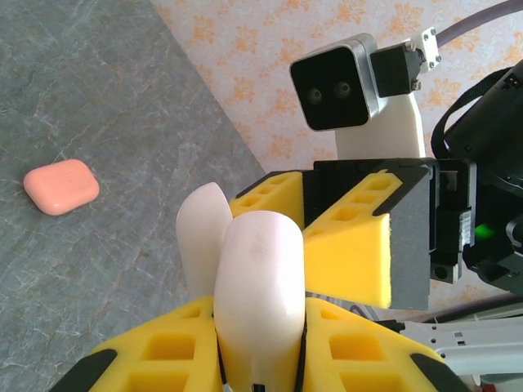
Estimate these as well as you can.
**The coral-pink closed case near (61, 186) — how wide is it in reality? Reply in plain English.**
I'd estimate 6 centimeters.

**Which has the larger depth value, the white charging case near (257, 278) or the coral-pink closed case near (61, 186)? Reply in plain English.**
It would be the coral-pink closed case.

